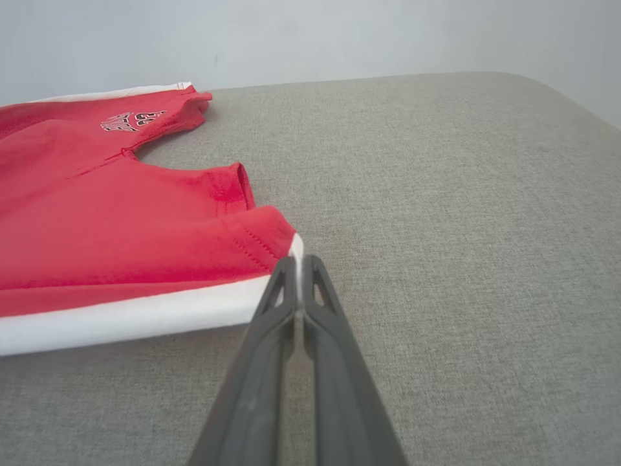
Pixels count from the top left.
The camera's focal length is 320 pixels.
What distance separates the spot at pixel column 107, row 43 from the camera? The photo places the spot at pixel column 107, row 43 at a depth of 49.3 cm.
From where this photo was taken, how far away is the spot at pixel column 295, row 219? The depth of the spot at pixel column 295, row 219 is 19.2 cm.
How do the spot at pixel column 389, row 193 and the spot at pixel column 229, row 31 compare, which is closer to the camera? Looking at the spot at pixel column 389, row 193 and the spot at pixel column 229, row 31, what sits nearer the lens is the spot at pixel column 389, row 193.
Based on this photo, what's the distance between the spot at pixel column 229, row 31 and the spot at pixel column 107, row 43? Going straight from the spot at pixel column 229, row 31 to the spot at pixel column 107, row 43 covers 20.0 cm.
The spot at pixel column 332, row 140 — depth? Looking through the camera, the spot at pixel column 332, row 140 is about 25.2 cm away.
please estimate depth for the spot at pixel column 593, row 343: By my estimate, the spot at pixel column 593, row 343 is 13.8 cm from the camera.
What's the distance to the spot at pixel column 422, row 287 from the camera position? In this image, the depth of the spot at pixel column 422, row 287 is roughly 16.1 cm.
